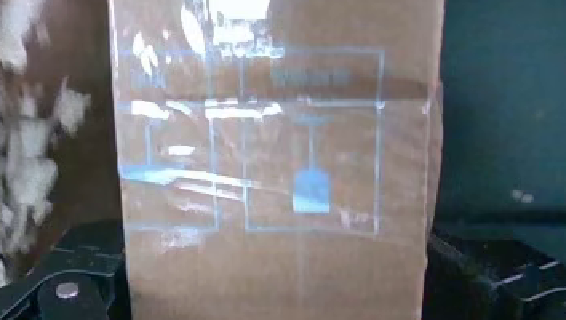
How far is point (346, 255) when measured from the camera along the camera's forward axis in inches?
5.15

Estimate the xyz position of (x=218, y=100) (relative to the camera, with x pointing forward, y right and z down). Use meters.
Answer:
(0.125, -0.012, -0.011)

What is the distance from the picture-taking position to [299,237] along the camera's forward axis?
0.427 feet

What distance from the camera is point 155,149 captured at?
0.416ft

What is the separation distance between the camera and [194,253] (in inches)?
5.14

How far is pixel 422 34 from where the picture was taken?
12.1 centimetres

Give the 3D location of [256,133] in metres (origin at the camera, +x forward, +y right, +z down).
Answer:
(0.126, -0.005, -0.005)

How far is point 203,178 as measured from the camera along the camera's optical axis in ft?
0.419

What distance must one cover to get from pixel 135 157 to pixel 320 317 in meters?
0.046

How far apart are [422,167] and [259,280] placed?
0.120ft

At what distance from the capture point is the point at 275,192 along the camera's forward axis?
12.8cm

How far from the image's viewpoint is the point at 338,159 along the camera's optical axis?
12.7cm
